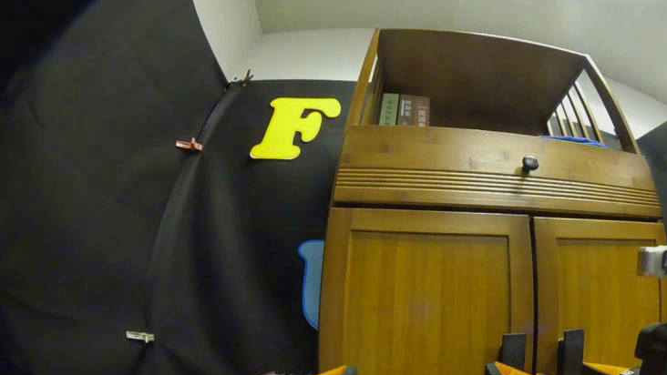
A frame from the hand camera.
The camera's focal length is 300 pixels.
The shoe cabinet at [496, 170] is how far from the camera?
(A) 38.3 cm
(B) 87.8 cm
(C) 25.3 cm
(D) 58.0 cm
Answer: A
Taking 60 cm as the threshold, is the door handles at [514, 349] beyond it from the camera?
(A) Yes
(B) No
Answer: B
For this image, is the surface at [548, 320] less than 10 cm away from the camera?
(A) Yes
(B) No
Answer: B
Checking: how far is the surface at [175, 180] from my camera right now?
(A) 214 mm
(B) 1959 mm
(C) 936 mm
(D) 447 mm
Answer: C
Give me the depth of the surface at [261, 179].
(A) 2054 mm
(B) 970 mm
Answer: B
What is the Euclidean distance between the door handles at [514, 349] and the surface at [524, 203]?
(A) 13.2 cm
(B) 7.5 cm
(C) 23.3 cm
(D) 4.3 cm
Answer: C
